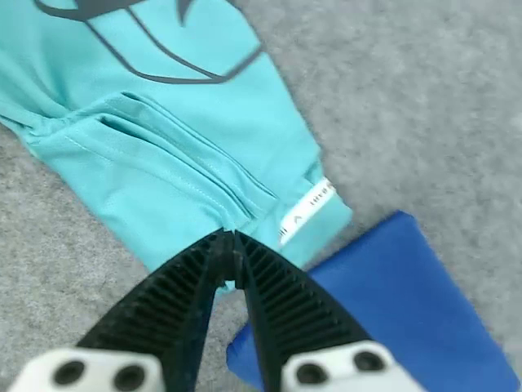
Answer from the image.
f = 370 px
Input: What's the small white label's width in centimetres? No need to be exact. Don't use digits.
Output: One centimetre
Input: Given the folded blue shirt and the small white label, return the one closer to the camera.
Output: The small white label
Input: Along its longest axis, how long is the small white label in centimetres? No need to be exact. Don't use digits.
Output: Four centimetres
